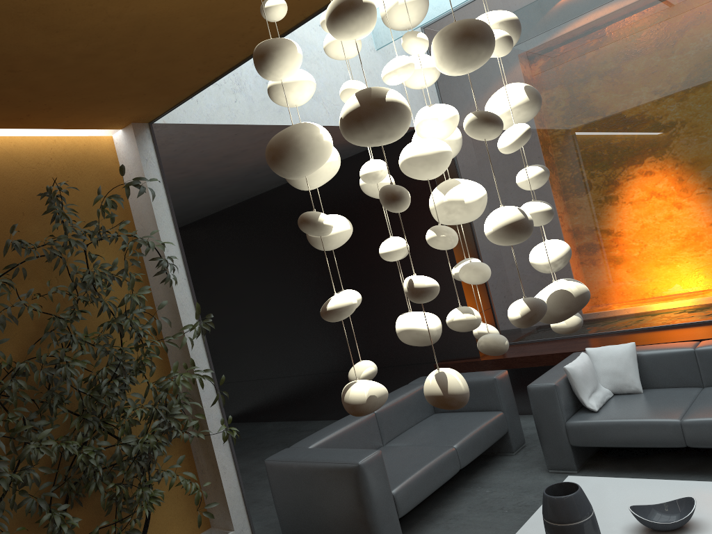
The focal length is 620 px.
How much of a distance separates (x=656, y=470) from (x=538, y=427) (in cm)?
79

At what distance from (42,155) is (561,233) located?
4.49m

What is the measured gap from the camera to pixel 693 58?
16.4 feet

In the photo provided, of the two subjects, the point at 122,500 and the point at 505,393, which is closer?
the point at 122,500

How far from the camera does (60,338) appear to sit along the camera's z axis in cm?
327

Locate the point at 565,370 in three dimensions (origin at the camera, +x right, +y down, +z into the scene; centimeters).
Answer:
(150, 74, 442)

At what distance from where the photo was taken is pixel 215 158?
5.33 meters

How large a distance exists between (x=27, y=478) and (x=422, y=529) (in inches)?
95.7

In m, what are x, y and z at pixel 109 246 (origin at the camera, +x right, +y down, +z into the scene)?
(-1.53, -0.13, 3.82)

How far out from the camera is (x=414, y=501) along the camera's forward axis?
397 centimetres

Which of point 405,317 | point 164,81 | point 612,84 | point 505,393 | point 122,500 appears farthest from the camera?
point 612,84

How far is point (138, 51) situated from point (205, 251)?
619 centimetres

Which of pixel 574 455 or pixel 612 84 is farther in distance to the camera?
pixel 612 84

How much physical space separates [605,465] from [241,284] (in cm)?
539

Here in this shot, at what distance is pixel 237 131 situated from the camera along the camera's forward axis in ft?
15.1

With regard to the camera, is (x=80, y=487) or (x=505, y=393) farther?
(x=505, y=393)

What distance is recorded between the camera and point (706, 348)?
14.1ft

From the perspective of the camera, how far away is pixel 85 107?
11.0ft

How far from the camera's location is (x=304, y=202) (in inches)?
292

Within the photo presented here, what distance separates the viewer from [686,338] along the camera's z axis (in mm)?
4925

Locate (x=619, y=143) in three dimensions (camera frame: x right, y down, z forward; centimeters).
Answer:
(234, -110, 548)

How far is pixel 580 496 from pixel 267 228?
18.4 ft

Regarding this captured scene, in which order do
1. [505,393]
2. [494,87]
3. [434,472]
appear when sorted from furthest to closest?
[494,87], [505,393], [434,472]
